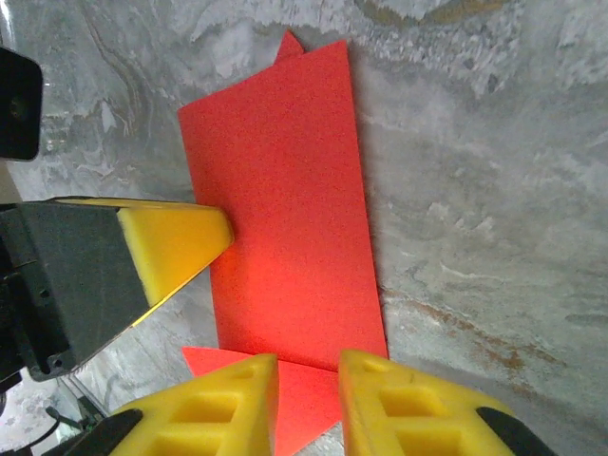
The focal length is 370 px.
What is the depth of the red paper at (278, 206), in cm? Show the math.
Physical size: about 10.6 cm
Opposite edges: (261, 72), (299, 363)
Size in pixels = sqrt((299 - 261)^2 + (363 - 72)^2) = 293 px
Distance = focal length * physical size / size in pixels = 370 * 10.6 / 293 = 13.4 cm
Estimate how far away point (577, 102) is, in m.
0.068
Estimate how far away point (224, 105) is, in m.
0.139
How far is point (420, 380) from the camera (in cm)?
7.3
